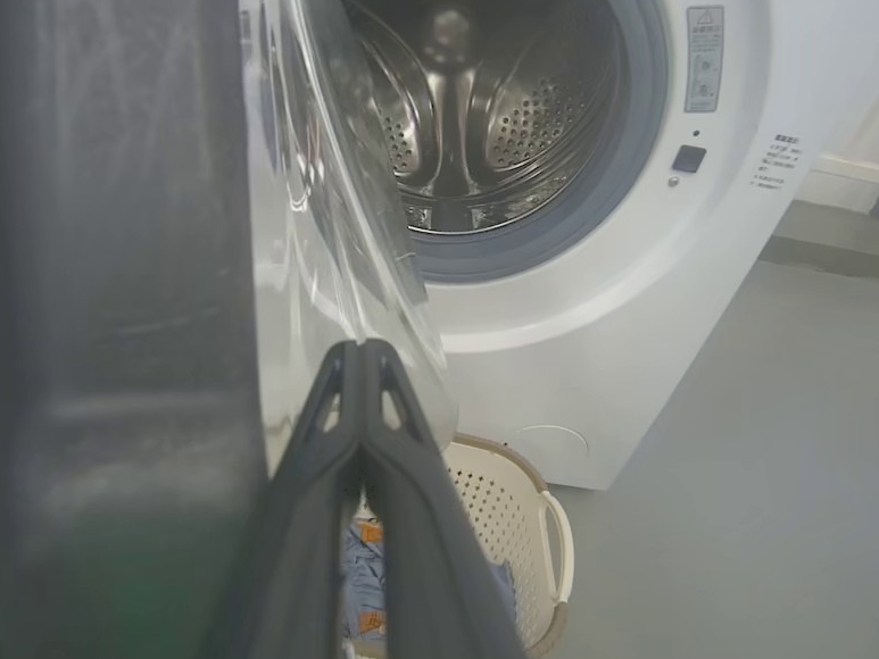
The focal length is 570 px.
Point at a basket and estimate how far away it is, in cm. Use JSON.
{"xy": [500, 486], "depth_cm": 59.3}
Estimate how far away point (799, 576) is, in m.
0.635
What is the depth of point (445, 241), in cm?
54.2
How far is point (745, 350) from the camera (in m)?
0.963
